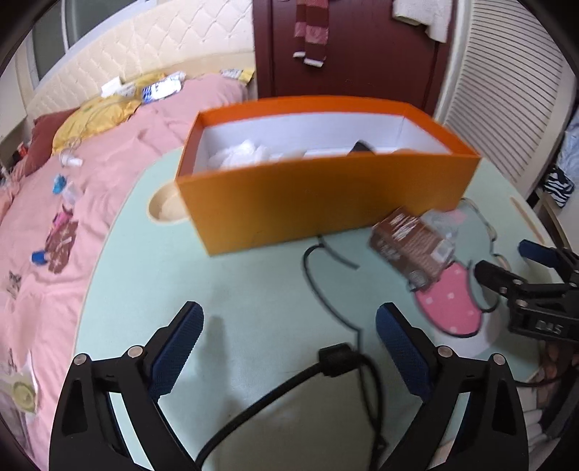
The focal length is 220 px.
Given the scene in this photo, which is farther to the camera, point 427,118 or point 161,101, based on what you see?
point 161,101

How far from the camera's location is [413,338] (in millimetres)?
73

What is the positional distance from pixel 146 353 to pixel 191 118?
20.39 inches

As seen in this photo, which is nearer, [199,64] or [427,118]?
[427,118]

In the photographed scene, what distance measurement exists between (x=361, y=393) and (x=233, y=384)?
0.226ft

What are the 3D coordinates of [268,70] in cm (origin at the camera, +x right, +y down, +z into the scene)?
(-7.5, -67.7, 68.4)

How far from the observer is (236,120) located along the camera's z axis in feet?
0.635

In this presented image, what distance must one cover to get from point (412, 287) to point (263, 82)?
920mm

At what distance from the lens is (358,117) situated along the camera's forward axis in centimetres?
21.7

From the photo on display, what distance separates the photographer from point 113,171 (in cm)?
33.4

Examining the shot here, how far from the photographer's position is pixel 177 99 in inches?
20.94

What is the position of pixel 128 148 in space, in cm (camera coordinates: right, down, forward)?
(-35.7, -21.2, 37.4)

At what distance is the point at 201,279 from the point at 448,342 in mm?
171

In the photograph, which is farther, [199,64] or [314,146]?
[199,64]

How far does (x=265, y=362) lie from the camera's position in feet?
0.356

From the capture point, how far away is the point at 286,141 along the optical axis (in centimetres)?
22.6

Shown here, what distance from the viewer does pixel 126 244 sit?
6.41 inches

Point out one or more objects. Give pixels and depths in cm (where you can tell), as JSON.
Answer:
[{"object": "black cable", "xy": [336, 358]}, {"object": "brown carton", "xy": [410, 246], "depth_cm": 13.0}, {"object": "pink bed", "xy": [114, 175], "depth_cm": 32.4}, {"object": "green dinosaur-print table", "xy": [235, 282], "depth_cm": 14.0}, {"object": "orange box", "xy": [325, 195], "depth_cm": 13.4}]
